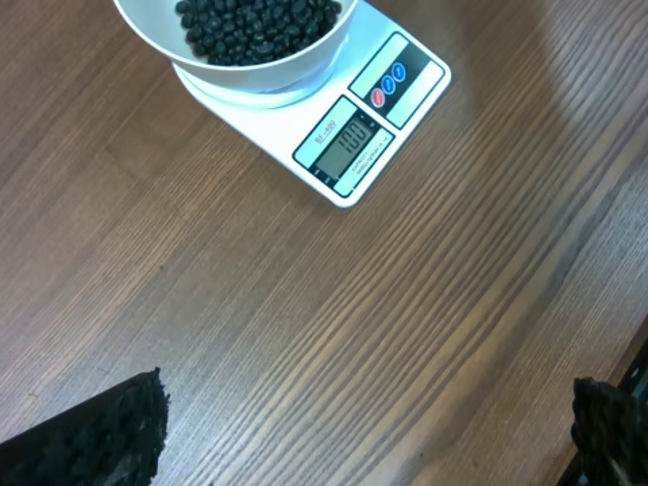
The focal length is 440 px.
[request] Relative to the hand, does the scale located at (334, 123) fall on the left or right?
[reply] Hmm, left.
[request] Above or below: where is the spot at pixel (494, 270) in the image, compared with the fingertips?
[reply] In the image, the spot at pixel (494, 270) is above the fingertips.
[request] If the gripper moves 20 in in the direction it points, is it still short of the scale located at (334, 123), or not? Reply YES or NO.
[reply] NO
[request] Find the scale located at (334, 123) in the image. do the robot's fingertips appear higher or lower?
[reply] The robot's fingertips are lower in the image.
